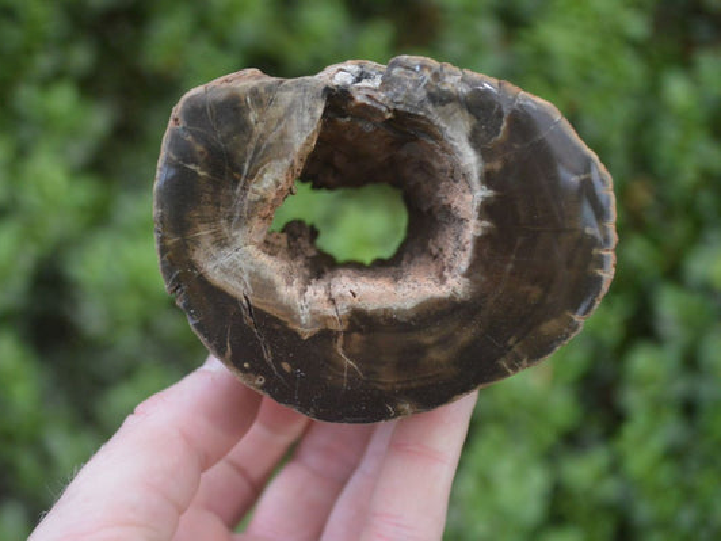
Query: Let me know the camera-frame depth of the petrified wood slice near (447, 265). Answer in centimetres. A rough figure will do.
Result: ~22 cm
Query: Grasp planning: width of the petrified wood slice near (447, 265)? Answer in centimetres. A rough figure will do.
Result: ~10 cm
